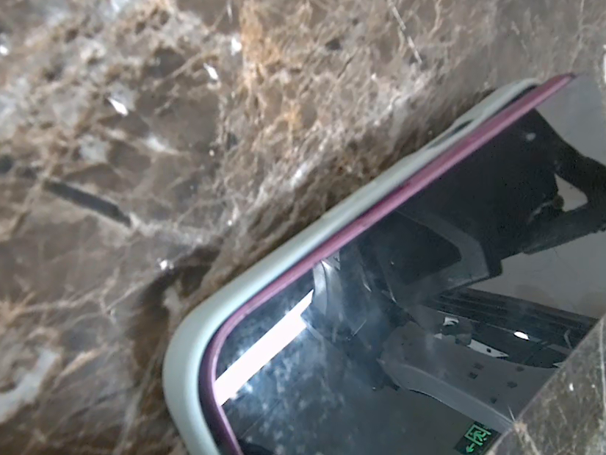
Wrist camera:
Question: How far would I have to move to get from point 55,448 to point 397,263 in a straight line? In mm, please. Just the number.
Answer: 78

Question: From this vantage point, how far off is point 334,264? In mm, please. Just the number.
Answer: 104

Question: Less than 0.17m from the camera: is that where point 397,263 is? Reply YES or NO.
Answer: YES

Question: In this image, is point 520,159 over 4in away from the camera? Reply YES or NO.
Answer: YES

